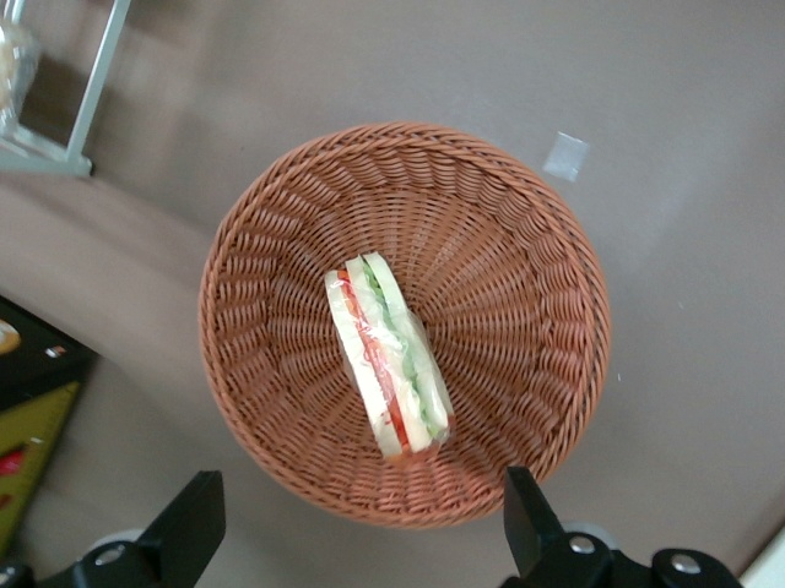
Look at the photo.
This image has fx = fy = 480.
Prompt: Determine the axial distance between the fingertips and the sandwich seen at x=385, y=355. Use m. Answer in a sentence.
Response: The remaining forward travel before the fingers are even with the sandwich seen at x=385, y=355 is 0.141 m.

